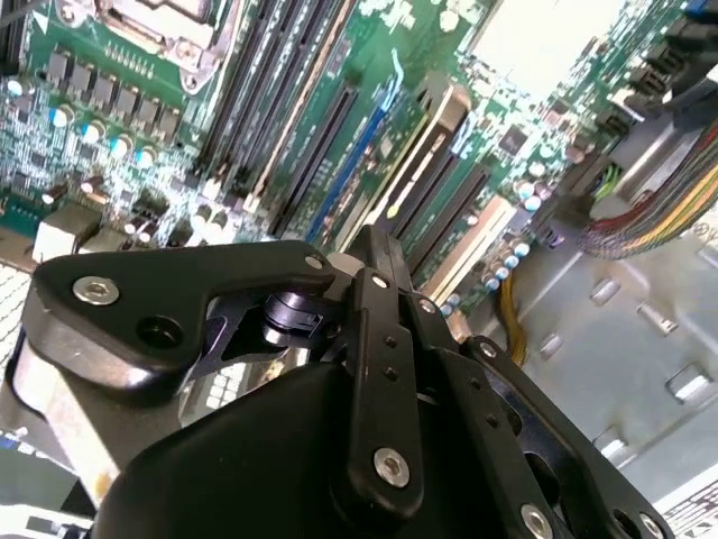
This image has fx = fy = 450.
(1) Does the spot at x=696, y=179 or the spot at x=352, y=97 sit farther from the camera? Return JSON.
Solution: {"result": "spot at x=352, y=97"}
(2) Does the spot at x=84, y=423 or the spot at x=554, y=297 sit farther from the camera? Return JSON.
Solution: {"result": "spot at x=554, y=297"}
(3) Does the spot at x=171, y=412 or the spot at x=313, y=337 sit farther from the camera? Return JSON.
Solution: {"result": "spot at x=313, y=337"}
(4) How far is the spot at x=313, y=337 to the spot at x=696, y=179 (millimeters)? Return JSON.
Solution: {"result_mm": 152}
(5) Looking at this photo, what's the depth of the spot at x=608, y=144 (millimeters)? Return JSON.
Solution: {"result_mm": 230}
(6) The spot at x=84, y=423 to the spot at x=554, y=297, how far (millimeters)? Return JSON.
Solution: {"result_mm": 227}
